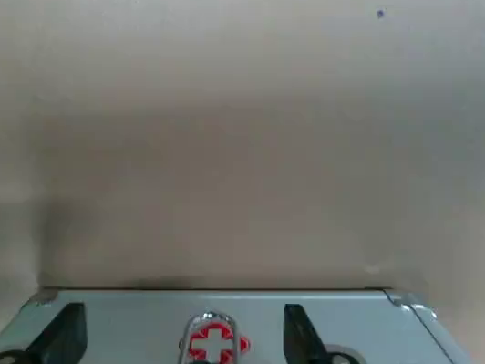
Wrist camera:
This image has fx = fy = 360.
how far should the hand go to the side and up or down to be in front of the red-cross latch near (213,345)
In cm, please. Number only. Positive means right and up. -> [1.2, -2.4]
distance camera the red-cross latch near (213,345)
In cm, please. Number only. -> 17.3
